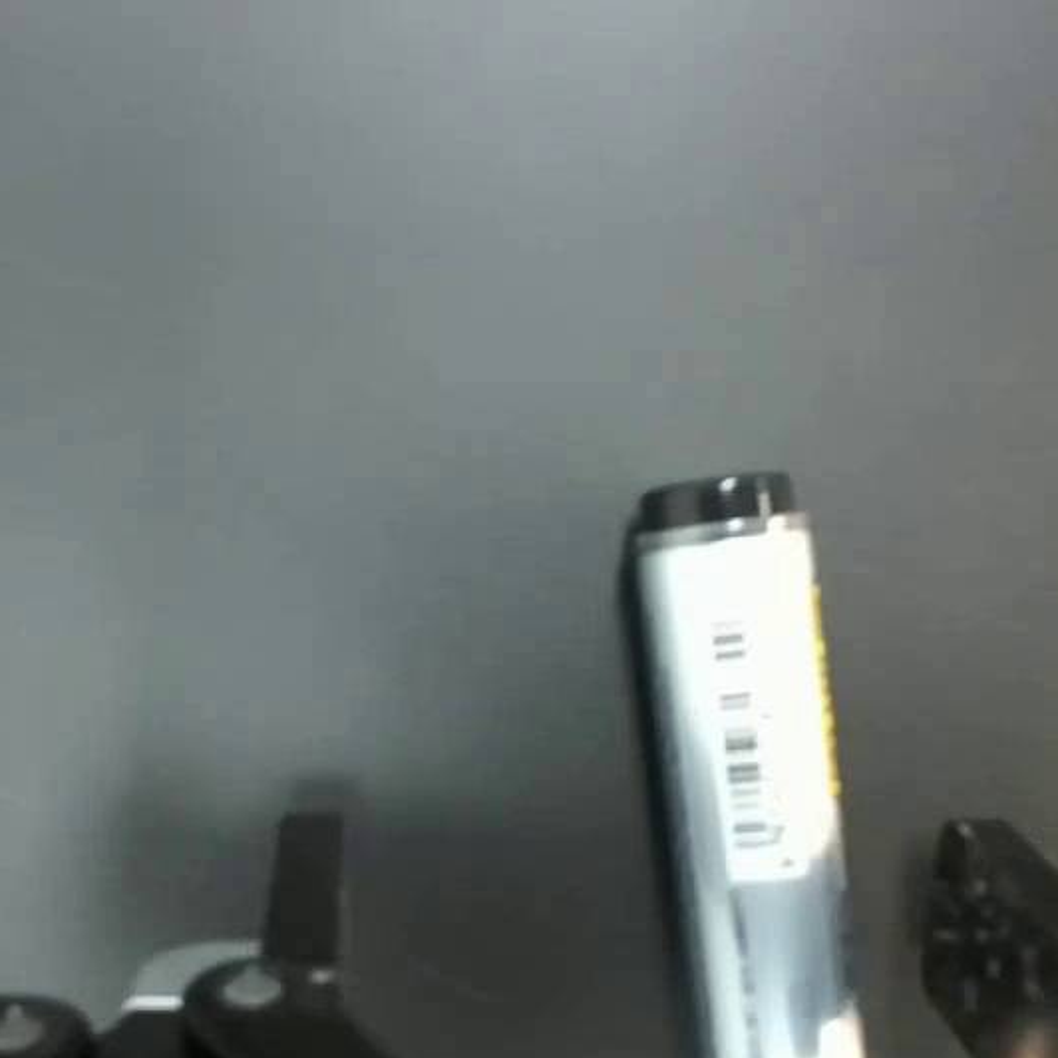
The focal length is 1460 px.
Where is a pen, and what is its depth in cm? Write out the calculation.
Position in the image: (756, 838)
Opposite edges: (660, 857), (842, 836)
Span in pixels = √((842 - 660)² + (857 - 836)²) = 183 px
Real span ≈ 2.0 cm
Depth = focal length × real span / span in pixels = 1460 × 2.0 / 183 = 16.0 cm
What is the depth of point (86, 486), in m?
0.175
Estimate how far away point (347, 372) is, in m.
0.173
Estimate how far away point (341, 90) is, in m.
0.170
